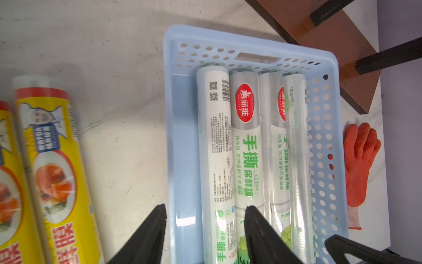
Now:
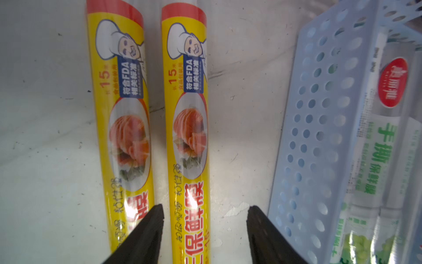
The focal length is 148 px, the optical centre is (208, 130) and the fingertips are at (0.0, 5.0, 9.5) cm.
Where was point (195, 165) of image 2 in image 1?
[59, 210]
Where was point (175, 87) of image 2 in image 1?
[30, 150]
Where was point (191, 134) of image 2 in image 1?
[50, 185]
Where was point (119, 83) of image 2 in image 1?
out of view
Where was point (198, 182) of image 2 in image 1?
[66, 224]
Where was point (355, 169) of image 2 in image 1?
[223, 180]
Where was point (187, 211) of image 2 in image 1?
[59, 252]
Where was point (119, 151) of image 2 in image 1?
out of view
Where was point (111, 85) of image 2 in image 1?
out of view
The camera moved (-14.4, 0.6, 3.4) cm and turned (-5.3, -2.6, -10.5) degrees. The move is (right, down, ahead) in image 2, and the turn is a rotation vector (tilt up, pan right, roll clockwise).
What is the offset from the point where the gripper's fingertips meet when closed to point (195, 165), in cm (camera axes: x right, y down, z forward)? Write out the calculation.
Match in image 1: (59, 210)
Lens distortion: small
Corrected for the turn = (59, 210) rotated by (5.3, 2.6, 10.5) degrees = (67, 165)
Shift in x = 67 - 195 = -128 px
Pixels from centre = 67 - 208 = -141 px
Depth = (focal length · move right - pixels from centre · move ahead) / shift = (148 · (-14.4) - (-141) · 3.4) / (-128) = (-2131.2 - (-479.4)) / (-128) = -1651.8 / (-128) = 12.9 cm
Right of the camera ≈ -1.1 cm
Down from the camera ≈ 2.9 cm
Offset = (right, down, depth) - fingertips = (-1.1, 2.9, 12.9) - (0.0, 5.0, 9.5) = (-1.1, -2.1, 3.4) cm
Between the fingers? no
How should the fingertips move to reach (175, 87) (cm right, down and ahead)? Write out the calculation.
Match in image 1: (30, 150)
Lens distortion: small
Corrected for the turn = (30, 150) rotated by (5.3, 2.6, 10.5) degrees = (46, 105)
Shift in x = 46 - 175 = -129 px
Pixels from centre = 46 - 208 = -162 px
Depth = (focal length · move right - pixels from centre · move ahead) / shift = (148 · (-14.4) - (-162) · 3.4) / (-129) = (-2131.2 - (-550.8)) / (-129) = -1580.4 / (-129) = 12.3 cm
Right of the camera ≈ -2.7 cm
Down from the camera ≈ -3.3 cm
Offset = (right, down, depth) - fingertips = (-2.7, -3.3, 12.3) - (0.0, 5.0, 9.5) = (-2.7, -8.3, 2.8) cm
Between the fingers? no
